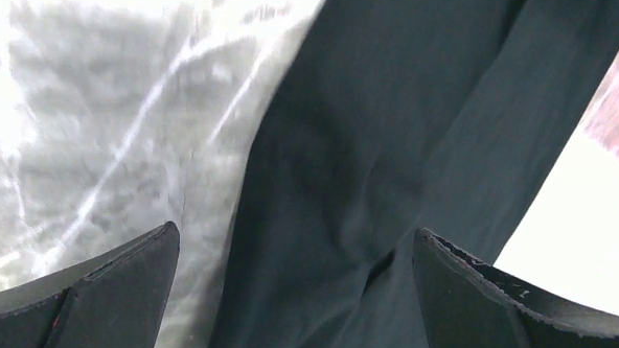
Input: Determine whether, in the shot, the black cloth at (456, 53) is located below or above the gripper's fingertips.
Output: above
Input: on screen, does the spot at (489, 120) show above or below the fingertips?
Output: above
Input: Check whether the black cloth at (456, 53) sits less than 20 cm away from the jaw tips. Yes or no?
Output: yes
